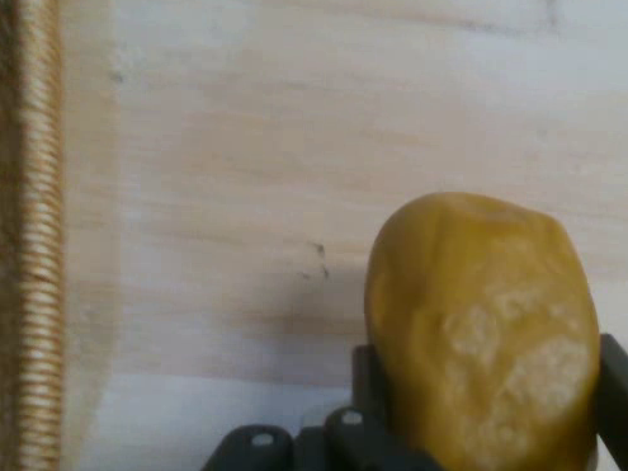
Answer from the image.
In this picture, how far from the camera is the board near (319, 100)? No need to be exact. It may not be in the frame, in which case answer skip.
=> 11 inches
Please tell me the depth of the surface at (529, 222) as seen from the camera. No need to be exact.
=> 7 inches
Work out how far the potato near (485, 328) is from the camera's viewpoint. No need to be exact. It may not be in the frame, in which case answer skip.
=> 6 inches
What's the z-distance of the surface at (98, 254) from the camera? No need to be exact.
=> 10 inches
